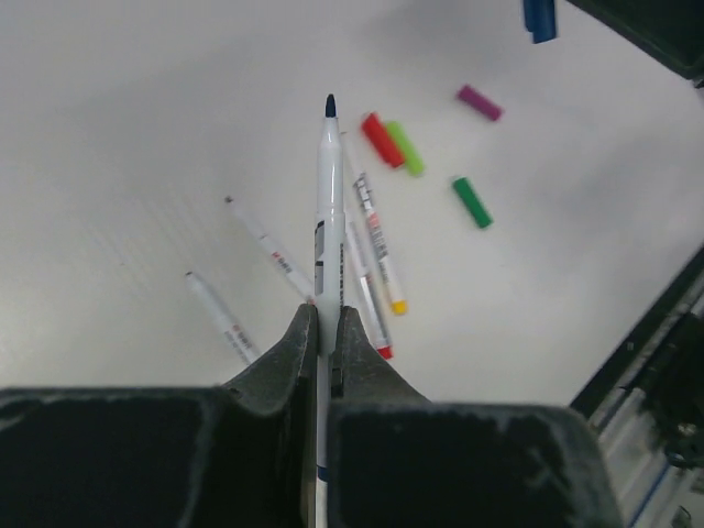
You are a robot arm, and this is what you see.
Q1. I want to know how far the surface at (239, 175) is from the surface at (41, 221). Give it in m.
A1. 0.108

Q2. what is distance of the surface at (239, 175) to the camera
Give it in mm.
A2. 267

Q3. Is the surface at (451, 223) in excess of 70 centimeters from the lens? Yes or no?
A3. no

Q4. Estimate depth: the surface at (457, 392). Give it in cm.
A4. 29.0

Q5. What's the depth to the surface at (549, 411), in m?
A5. 0.034

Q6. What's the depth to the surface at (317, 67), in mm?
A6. 308

